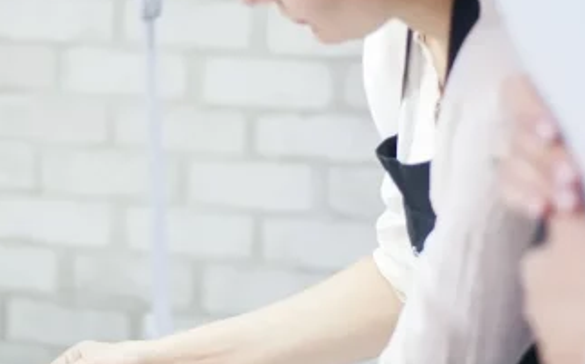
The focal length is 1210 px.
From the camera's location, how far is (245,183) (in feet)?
5.48

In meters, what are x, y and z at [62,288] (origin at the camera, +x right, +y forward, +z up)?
(-0.33, 1.73, -0.15)

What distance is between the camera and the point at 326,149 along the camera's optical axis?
1.65 m

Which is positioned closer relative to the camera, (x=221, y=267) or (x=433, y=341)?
(x=433, y=341)

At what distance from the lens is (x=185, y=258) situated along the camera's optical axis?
1.70m

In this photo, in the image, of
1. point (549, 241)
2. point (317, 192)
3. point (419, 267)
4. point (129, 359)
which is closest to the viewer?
point (549, 241)

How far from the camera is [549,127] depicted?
22.1 inches

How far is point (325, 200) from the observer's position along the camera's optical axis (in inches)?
64.7

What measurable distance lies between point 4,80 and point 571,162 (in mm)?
1308

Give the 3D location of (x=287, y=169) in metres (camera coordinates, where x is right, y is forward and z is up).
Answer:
(-0.01, 1.67, 0.02)

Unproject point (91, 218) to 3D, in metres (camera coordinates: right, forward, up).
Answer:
(-0.29, 1.74, -0.05)

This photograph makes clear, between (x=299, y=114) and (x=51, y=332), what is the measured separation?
477mm

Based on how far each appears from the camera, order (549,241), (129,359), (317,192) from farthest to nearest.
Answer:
1. (317,192)
2. (129,359)
3. (549,241)

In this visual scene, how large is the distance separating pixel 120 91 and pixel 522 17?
122 centimetres

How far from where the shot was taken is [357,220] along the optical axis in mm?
1641

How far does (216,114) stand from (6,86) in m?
0.31

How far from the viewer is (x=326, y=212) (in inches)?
64.7

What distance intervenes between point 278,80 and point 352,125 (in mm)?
120

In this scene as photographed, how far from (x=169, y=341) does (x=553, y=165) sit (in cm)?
68

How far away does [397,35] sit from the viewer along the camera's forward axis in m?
0.86

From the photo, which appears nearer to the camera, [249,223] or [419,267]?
[419,267]

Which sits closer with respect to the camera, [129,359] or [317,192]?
[129,359]

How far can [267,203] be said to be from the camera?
5.47ft
